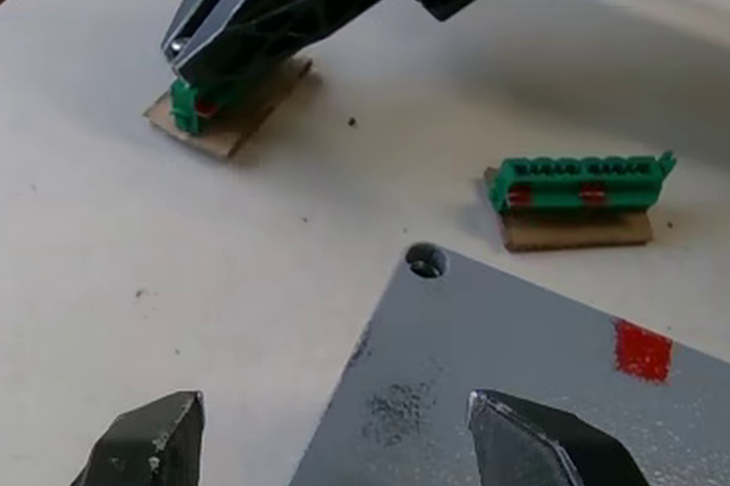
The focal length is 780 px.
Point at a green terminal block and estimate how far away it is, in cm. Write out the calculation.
Pixel: (527, 182)
Edges: (491, 186), (663, 180)
Apparent span = sqrt((663 - 491)^2 + (186 - 180)^2) = 172 px
True span ≈ 4.6 cm
Depth = focal length * true span / apparent span = 780 * 4.6 / 172 = 20.9 cm
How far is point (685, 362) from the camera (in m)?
0.134
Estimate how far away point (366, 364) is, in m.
0.134
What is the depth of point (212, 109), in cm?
22.1
